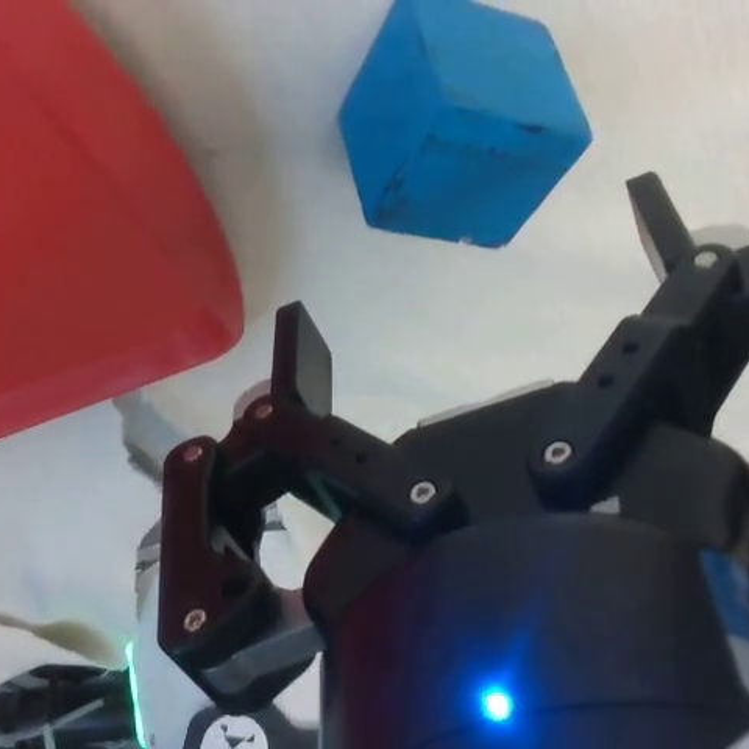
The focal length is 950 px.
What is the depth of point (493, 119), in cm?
25.3
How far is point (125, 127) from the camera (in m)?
0.260
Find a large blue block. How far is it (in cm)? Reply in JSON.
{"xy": [462, 120], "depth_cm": 25.2}
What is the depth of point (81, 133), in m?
0.259
